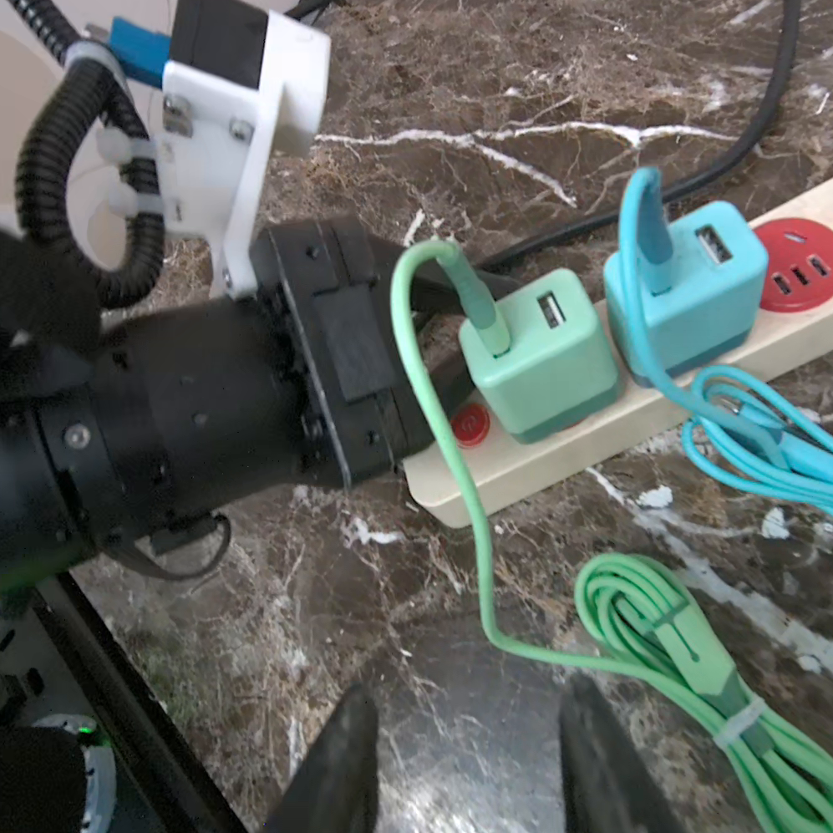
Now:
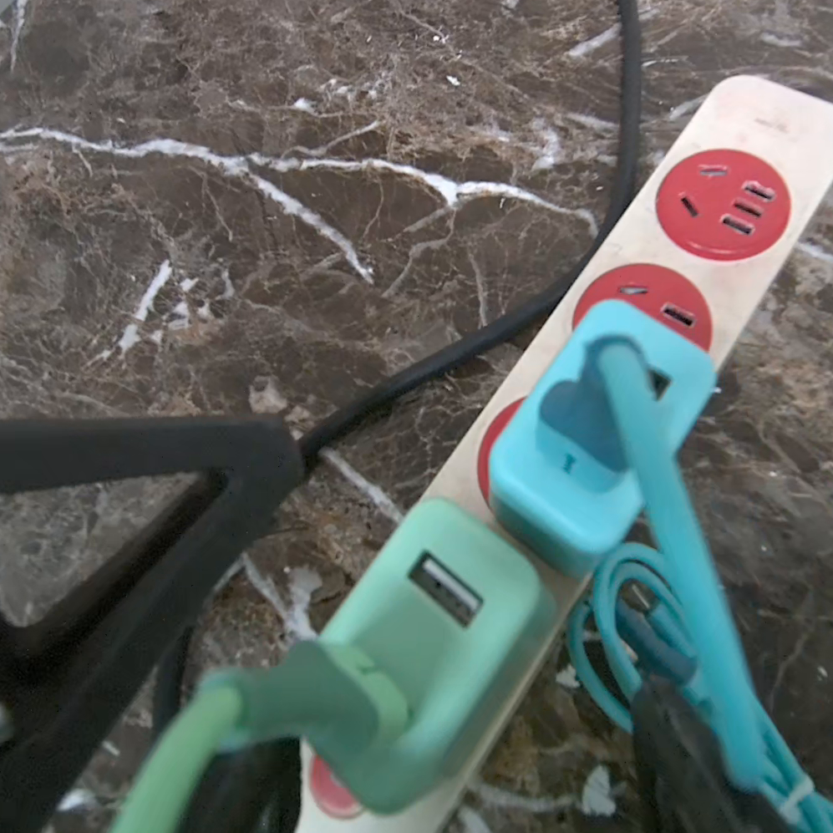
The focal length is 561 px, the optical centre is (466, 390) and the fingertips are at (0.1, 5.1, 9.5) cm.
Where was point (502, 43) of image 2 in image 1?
[672, 23]
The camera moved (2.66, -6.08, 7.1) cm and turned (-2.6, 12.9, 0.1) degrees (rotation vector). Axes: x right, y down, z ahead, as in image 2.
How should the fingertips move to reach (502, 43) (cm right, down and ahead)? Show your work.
Match in image 1: (672, 23)
Lens distortion: small
Without the rotation = (672, 23) rotated by (2.6, -12.9, -0.1) degrees = (541, 7)
Disparity in x = 541 − 502 = 39 px
Pixels from centre = 541 − 466 = 75 px
Depth = (focal length × move right − pixels from centre × move ahead) ÷ disparity = (561 × 2.66 − 75 × 7.1) ÷ 39 = (1492.26 − 532.5) ÷ 39 = 959.76 ÷ 39 = 24.6 cm
Right of the camera ≈ 1.6 cm
Down from the camera ≈ -14.2 cm
Offset = (right, down, depth) − fingertips = (1.6, -14.2, 24.6) − (0.1, 5.1, 9.5) = (1.5, -19.3, 15.1) cm
Between the fingers? no
